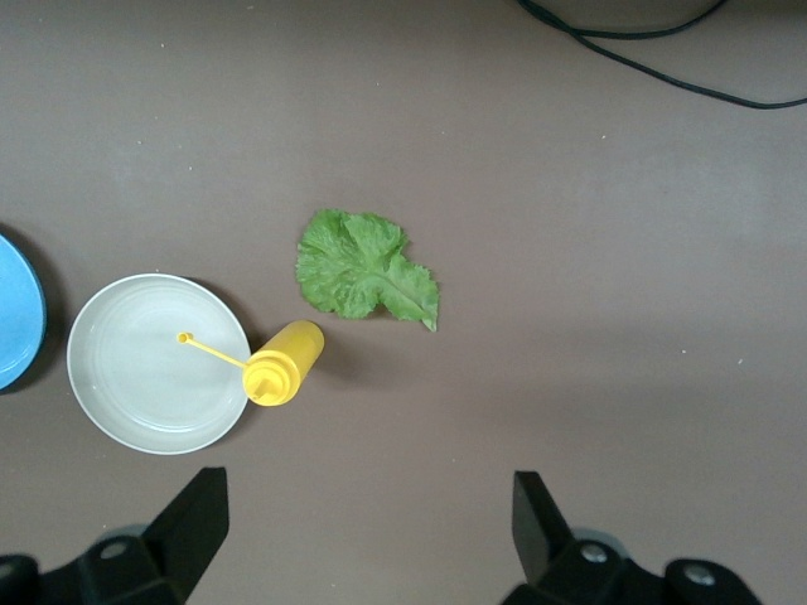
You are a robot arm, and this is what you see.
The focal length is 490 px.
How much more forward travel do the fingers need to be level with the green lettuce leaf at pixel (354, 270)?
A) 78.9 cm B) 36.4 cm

B) 36.4 cm

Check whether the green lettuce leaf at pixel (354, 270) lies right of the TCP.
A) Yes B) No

B) No

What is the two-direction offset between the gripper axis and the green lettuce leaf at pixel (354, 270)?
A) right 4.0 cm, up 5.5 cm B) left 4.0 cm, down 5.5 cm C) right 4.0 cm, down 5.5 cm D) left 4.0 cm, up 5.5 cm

D) left 4.0 cm, up 5.5 cm

